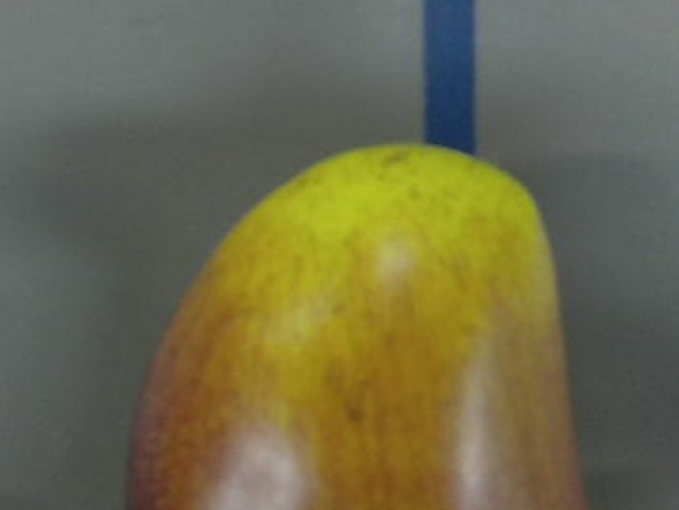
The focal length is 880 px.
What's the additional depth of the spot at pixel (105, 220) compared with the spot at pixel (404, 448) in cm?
5.1 cm
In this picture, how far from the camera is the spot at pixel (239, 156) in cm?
17.1 cm
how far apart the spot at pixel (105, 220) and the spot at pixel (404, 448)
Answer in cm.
8.2 cm
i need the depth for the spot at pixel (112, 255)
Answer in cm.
17.2 cm
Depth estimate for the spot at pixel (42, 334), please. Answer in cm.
17.4 cm
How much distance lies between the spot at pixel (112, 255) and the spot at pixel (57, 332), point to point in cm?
2.0 cm
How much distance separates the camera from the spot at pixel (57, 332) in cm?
17.4 cm
